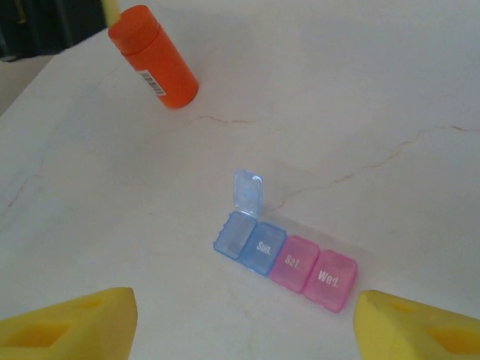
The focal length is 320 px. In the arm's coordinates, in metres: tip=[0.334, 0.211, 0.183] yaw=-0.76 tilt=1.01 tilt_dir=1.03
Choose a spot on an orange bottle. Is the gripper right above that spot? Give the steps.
Orange bottle: pixel (137, 34)
Where the gripper would land: (322, 342)
Gap right in the image ≈ -0.134 m
Gap up in the image ≈ 0.270 m
Image right, in the arm's axes = (cos(yaw), sin(yaw)) = (cos(-0.76), sin(-0.76)) = (0.725, -0.689)
Image up, in the arm's axes = (-sin(yaw), cos(yaw)) = (0.689, 0.725)
Move = gap right × image right + gap up × image up = -0.134 × (0.725, -0.689) + 0.270 × (0.689, 0.725) = (0.089, 0.288) m
New position = tip + move = (0.334, 0.211) + (0.089, 0.288) = (0.423, 0.499) m
Length of the move = √(0.089² + 0.288²) = 0.301 m
Lined up (within 0.02 m)? 0.301 ≥ 0.02, so no
